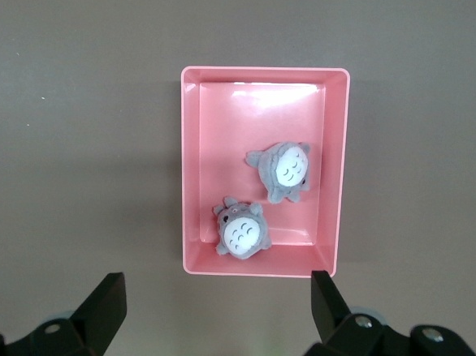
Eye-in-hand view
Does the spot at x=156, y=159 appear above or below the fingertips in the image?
above
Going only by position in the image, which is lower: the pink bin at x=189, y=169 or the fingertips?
the fingertips
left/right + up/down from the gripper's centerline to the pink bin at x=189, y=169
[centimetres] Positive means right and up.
[-6.5, 0.8]
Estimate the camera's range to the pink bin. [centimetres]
50.7
